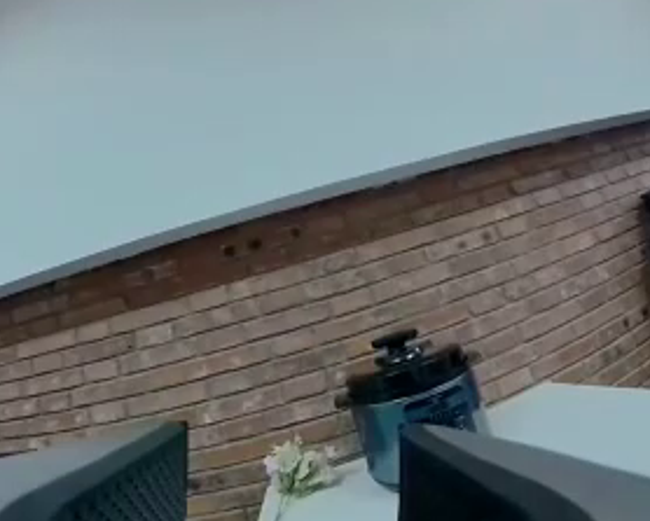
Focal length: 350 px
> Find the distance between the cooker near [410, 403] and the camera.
57.0 centimetres
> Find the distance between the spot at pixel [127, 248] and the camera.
84.1 centimetres
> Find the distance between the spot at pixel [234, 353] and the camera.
89.4 centimetres
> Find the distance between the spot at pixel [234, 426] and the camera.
84.4 centimetres
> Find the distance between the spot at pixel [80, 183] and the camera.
84.2 centimetres
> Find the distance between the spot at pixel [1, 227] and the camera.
79.7 centimetres
